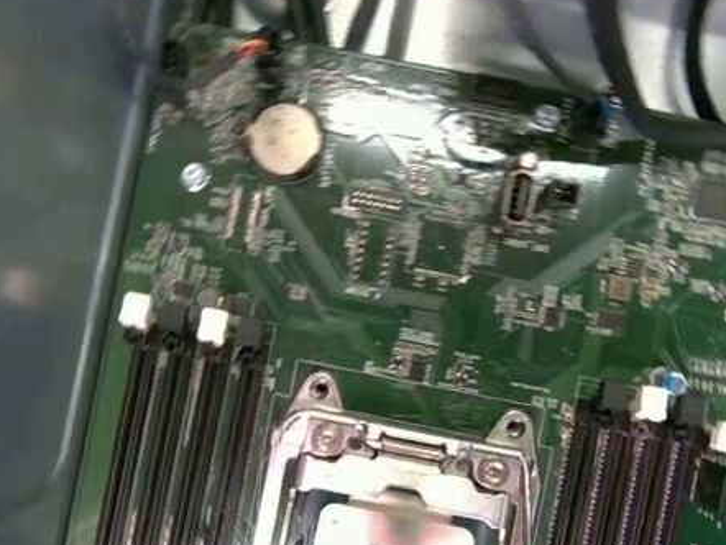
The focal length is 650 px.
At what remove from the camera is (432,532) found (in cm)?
17.0

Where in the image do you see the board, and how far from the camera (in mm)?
(460, 302), 184 mm

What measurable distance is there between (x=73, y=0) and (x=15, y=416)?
0.304ft

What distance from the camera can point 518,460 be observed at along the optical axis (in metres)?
0.175

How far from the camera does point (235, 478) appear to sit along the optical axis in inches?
6.98

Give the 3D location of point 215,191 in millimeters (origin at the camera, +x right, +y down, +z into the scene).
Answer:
(-42, -23, 187)

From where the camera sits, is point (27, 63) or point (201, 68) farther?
point (201, 68)

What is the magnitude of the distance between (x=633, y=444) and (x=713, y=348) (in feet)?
0.120

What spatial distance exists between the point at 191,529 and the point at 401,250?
0.320 ft

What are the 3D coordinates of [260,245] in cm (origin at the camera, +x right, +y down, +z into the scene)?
(-2.9, -0.7, 18.5)

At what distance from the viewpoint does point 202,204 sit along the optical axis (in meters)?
0.187

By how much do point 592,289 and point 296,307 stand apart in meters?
0.084

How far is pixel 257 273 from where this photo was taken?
18.5 cm

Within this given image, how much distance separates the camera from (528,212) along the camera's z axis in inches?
6.79

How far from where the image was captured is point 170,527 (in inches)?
6.93

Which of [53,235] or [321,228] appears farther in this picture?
[321,228]

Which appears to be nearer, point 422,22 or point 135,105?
point 135,105

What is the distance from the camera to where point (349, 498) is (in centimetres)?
17.2
